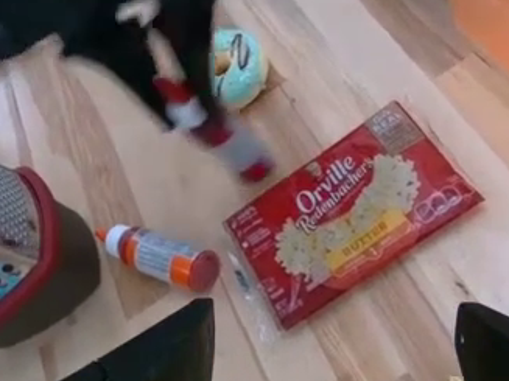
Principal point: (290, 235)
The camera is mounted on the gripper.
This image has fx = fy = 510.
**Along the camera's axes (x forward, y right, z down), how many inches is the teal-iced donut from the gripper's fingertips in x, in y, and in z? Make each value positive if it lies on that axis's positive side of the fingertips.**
12.6, -2.1, -6.4

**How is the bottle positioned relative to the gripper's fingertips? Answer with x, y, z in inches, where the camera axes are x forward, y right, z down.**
9.0, -2.5, -3.5

